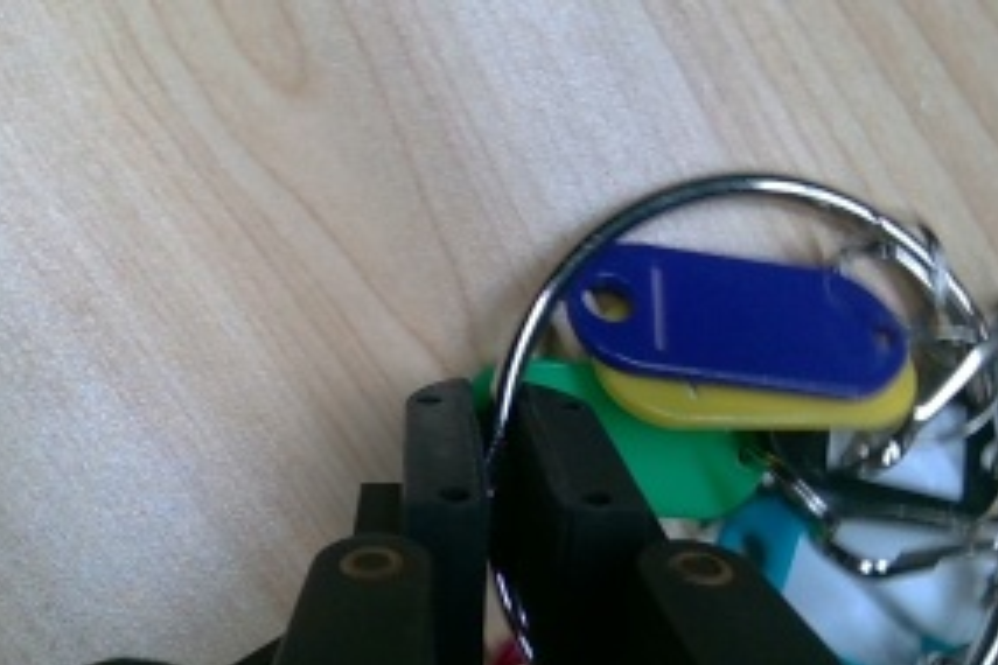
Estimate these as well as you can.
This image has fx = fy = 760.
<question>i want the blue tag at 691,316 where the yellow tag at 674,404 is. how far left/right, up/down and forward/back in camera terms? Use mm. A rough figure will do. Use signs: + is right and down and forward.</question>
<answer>(-3, +12, +0)</answer>
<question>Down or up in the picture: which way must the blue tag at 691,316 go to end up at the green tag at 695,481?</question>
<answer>down</answer>
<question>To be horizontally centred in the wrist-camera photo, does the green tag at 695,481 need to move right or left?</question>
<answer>left</answer>
